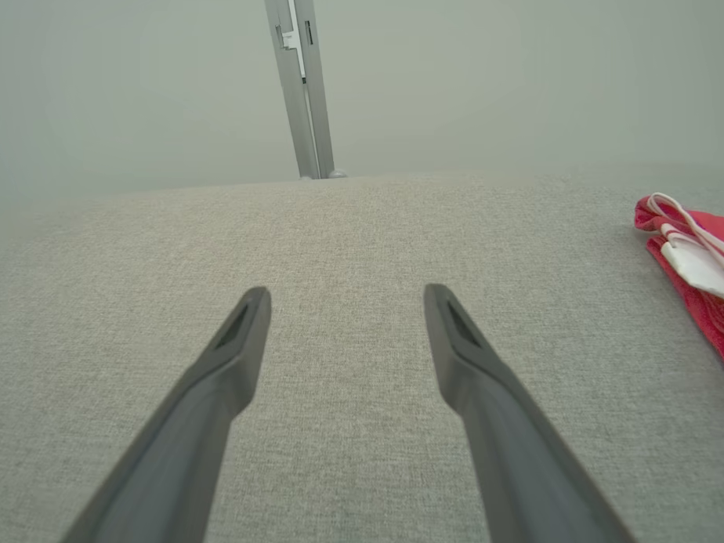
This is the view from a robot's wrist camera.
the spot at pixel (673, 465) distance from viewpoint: 17.1 cm.
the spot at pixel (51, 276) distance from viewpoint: 31.2 cm.
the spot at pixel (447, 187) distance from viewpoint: 39.8 cm.
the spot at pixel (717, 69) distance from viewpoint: 62.5 cm.
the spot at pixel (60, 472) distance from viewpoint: 18.2 cm.
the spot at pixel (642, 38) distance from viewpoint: 61.0 cm.
